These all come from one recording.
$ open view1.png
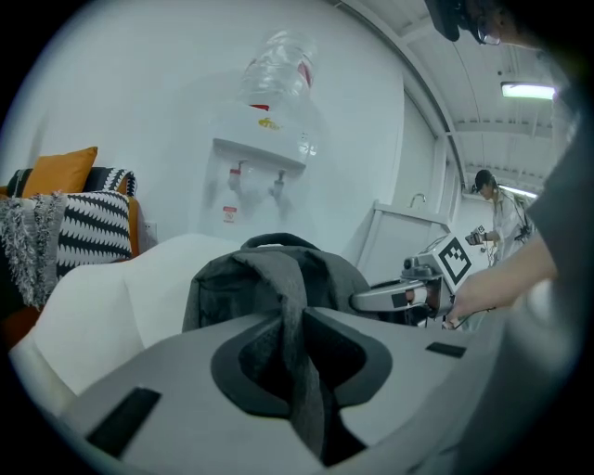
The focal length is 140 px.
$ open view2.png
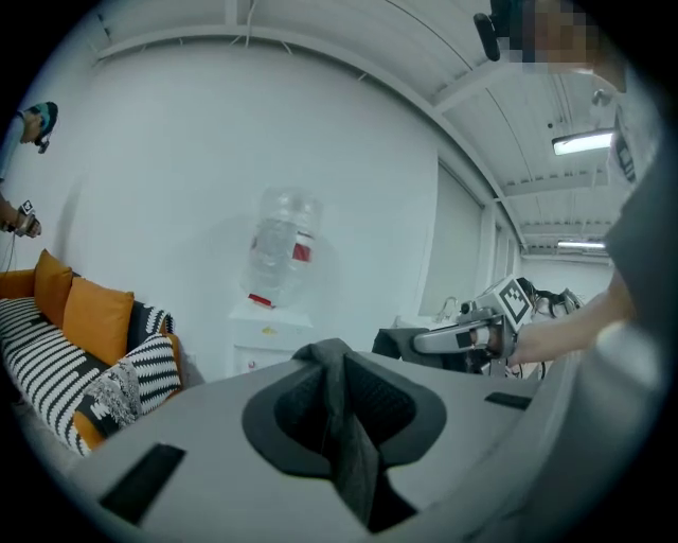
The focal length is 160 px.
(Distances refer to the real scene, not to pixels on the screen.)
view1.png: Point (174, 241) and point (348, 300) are 327 mm apart.
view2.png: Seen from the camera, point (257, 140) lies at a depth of 700 mm.
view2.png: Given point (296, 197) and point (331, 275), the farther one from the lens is point (331, 275).
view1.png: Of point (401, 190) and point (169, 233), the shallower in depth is point (169, 233).
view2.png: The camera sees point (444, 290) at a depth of 1597 mm.
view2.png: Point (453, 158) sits 1441 mm from the camera.
